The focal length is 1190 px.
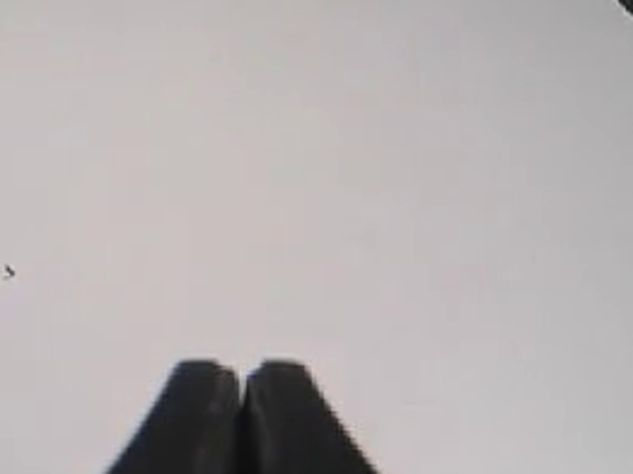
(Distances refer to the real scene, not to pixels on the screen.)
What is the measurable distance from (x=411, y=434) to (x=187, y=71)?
23.1cm

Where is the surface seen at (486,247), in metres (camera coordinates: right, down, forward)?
(0.059, 0.004, 0.418)

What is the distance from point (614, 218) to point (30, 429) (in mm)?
217

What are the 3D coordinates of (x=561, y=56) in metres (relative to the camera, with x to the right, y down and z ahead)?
(0.106, -0.079, 0.527)

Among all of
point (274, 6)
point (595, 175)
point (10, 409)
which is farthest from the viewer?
point (274, 6)

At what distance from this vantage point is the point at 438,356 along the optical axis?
14.77 inches

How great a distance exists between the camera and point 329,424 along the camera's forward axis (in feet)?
0.335

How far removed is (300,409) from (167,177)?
0.356 metres

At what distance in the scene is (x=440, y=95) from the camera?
50.2 centimetres

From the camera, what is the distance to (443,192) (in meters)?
0.446

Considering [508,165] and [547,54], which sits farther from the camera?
[547,54]

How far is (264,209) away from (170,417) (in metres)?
0.337

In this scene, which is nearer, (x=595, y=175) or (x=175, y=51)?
(x=595, y=175)

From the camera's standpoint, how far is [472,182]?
450 millimetres

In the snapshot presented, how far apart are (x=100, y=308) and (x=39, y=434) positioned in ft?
0.185

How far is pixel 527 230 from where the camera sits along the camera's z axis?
427 mm

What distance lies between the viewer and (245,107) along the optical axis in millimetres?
496

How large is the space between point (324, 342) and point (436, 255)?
59 mm

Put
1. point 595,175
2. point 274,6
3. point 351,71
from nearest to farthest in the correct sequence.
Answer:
1. point 595,175
2. point 351,71
3. point 274,6

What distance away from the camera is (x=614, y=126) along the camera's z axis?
18.91 inches

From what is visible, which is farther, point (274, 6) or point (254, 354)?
point (274, 6)

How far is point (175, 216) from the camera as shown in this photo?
1.422 ft

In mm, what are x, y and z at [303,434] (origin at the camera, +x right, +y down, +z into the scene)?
(-1, 16, 99)
